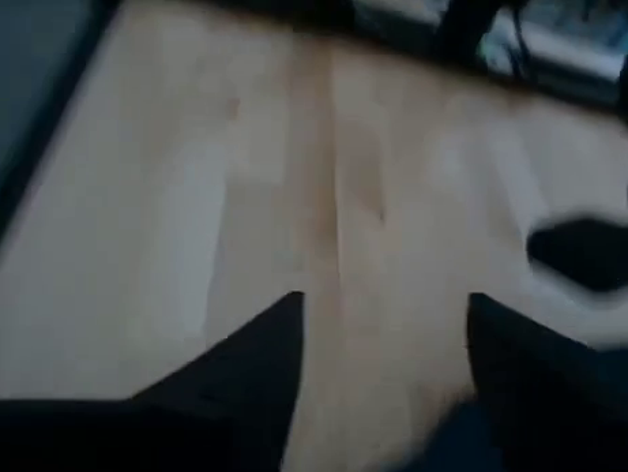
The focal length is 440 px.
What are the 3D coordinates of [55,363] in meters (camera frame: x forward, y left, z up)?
(0.236, 0.134, -0.066)

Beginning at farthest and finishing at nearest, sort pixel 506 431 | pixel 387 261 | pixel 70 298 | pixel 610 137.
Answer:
pixel 610 137
pixel 387 261
pixel 70 298
pixel 506 431

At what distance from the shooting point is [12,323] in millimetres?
242

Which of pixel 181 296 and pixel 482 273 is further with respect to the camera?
pixel 482 273

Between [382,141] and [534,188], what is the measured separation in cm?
16.3

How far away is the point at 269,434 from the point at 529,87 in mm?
582

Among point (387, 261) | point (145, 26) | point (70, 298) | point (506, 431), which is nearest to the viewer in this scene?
point (506, 431)

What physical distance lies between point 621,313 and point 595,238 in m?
0.21

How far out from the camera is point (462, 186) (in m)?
0.40

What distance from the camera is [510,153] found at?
0.45 m

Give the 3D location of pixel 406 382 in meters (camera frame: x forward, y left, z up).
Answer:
(0.279, -0.059, -0.093)

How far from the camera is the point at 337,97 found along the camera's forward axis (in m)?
0.42

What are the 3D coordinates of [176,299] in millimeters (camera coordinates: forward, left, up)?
(272, 82, -38)

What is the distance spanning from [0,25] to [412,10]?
1.392ft

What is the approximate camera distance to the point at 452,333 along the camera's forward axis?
308 mm

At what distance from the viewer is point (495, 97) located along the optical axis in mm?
506

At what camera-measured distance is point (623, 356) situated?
0.34 m

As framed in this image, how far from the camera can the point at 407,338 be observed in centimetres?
29.7

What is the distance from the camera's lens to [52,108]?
330 mm

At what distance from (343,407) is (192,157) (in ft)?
0.68

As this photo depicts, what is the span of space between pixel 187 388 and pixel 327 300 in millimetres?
237

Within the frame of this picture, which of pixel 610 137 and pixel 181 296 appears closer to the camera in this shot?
pixel 181 296

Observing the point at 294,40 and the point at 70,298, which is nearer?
the point at 70,298
